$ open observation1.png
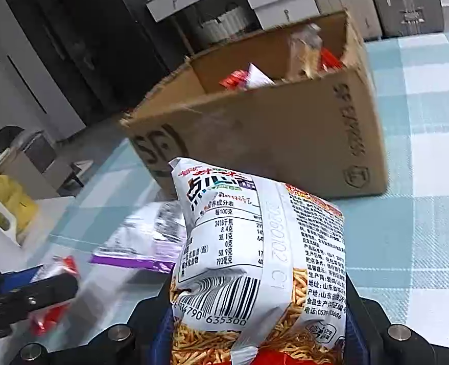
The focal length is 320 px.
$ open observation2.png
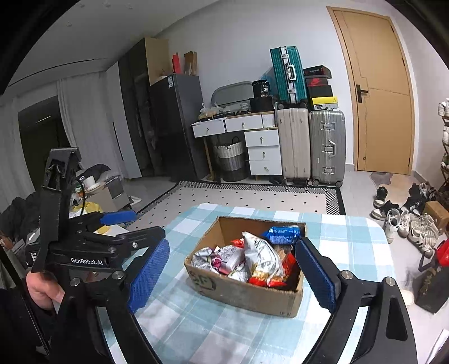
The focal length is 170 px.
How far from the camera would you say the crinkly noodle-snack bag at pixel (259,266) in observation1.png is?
8.1 cm, roughly.
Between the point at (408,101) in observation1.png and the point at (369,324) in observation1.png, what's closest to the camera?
The point at (369,324) in observation1.png is in front.
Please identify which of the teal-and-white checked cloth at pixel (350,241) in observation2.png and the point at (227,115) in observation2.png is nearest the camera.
The teal-and-white checked cloth at pixel (350,241) in observation2.png sits closer.
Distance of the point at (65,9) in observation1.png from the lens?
The depth is 193.0 cm.
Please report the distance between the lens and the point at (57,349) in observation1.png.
Looks like 24.2 cm.
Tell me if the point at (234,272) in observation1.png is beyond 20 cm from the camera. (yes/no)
no
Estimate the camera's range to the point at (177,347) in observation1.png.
The camera is 8.2 cm from the point at (177,347) in observation1.png.
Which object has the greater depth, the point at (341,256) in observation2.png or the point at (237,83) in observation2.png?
The more distant is the point at (237,83) in observation2.png.
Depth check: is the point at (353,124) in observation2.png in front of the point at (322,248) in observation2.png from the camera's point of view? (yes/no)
no
